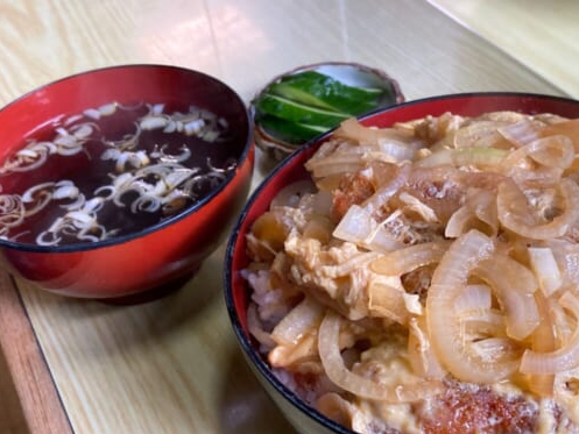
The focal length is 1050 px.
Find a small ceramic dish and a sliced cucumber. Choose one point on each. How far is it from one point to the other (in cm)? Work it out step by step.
Small ceramic dish: pixel (336, 73), depth ≈ 62.3 cm
Sliced cucumber: pixel (326, 93), depth ≈ 60.6 cm
Offset in the image plane ≈ 1.5 cm
Depth offset = 62.3 - 60.6 = 1.7 cm
Distance = √(offset in the image plane² + depth offset²) = √(1.5² + 1.7²) = 2.3 cm
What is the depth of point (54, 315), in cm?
53.0
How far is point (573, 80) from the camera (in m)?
0.624
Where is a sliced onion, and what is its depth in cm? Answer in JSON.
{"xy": [451, 321], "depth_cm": 41.4}
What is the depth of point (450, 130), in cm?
47.9
